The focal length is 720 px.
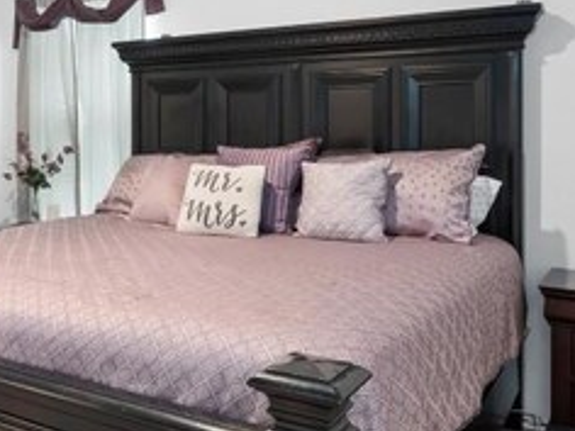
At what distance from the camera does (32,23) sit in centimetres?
428

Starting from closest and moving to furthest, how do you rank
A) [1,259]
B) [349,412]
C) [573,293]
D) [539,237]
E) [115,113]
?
1. [349,412]
2. [1,259]
3. [573,293]
4. [539,237]
5. [115,113]

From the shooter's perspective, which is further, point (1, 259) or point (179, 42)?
point (179, 42)

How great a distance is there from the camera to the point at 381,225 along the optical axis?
287cm

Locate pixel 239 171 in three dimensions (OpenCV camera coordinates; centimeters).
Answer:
(-21, -19, 302)

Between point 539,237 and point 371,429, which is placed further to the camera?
point 539,237

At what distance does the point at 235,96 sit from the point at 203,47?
12.4 inches

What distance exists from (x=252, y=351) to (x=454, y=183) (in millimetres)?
1752

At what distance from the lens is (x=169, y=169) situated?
10.8 feet

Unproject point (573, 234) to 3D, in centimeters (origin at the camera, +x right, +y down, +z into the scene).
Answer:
(113, 6, 321)

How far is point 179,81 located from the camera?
381cm

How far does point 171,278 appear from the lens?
197 centimetres

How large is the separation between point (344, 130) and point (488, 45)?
707 millimetres

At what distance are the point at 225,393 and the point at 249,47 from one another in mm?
2512

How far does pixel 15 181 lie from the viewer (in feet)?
14.8

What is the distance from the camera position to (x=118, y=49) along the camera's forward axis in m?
3.93

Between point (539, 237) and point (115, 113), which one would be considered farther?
point (115, 113)

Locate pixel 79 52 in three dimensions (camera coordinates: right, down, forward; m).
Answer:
(-1.29, -1.01, 4.25)

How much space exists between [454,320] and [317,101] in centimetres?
171

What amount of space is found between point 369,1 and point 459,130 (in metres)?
0.76

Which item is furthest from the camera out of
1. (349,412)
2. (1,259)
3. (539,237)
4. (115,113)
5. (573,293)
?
(115,113)

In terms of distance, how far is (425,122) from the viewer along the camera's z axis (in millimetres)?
3327

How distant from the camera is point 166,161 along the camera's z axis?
11.1ft
